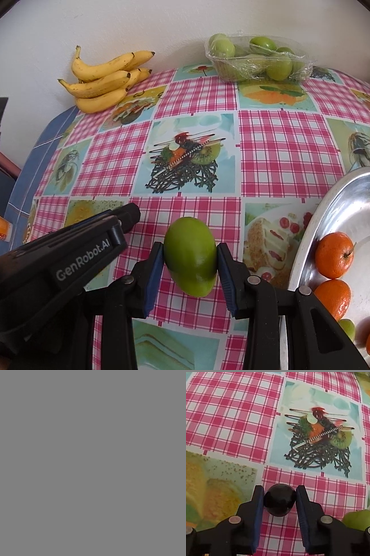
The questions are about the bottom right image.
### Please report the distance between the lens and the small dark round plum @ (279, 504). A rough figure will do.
11 cm

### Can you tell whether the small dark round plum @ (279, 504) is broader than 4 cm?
no

